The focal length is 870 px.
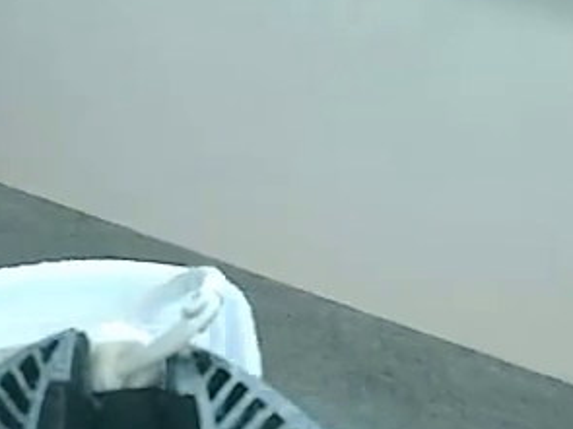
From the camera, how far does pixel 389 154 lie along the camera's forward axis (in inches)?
19.98

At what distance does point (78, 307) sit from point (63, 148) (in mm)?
448

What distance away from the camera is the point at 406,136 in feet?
1.643

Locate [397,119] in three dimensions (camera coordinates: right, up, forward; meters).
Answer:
(0.061, 0.053, 0.498)

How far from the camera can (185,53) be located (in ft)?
1.683

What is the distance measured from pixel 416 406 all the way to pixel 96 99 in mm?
263

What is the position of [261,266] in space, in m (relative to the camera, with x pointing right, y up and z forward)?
(-0.016, -0.033, 0.560)

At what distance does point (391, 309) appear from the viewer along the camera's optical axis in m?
0.547

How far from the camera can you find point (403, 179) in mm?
512

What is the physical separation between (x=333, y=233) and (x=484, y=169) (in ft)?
0.317

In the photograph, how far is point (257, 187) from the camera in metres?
0.538

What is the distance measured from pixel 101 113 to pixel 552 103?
0.862 feet

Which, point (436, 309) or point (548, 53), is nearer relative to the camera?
point (548, 53)

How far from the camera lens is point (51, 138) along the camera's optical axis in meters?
0.560

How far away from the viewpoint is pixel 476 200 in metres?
0.506

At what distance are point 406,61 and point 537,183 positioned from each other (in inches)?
3.80

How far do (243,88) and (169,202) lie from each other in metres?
0.095

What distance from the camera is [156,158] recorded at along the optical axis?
0.548 metres

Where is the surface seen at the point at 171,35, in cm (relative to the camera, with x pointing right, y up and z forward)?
(-6.7, 10.6, 51.0)
